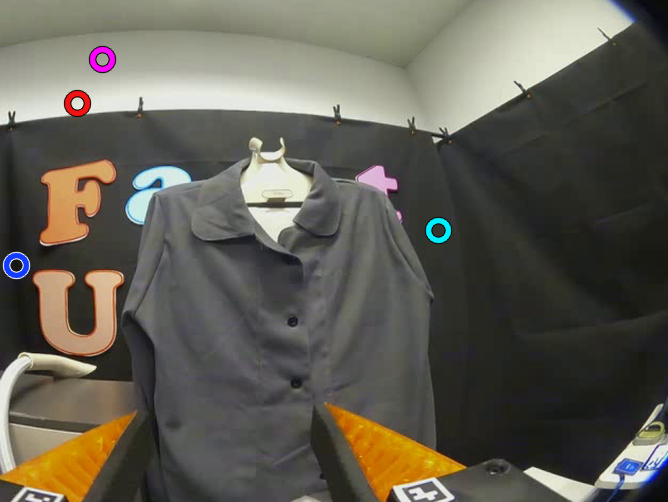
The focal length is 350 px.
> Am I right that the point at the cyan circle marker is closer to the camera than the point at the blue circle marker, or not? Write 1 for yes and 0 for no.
0
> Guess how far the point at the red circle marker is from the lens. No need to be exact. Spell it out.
One thousand four hundred twenty-three millimetres.
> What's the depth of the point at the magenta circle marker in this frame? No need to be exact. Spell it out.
One thousand five hundred seventy millimetres.
